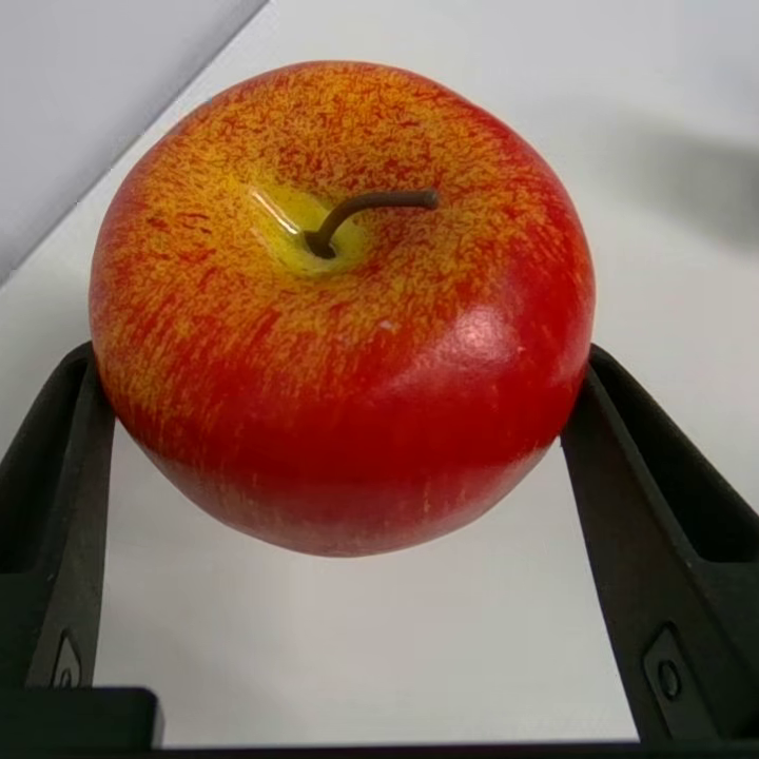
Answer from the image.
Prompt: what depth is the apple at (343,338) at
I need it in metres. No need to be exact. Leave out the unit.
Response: 0.08

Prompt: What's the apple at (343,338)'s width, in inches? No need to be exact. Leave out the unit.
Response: 3

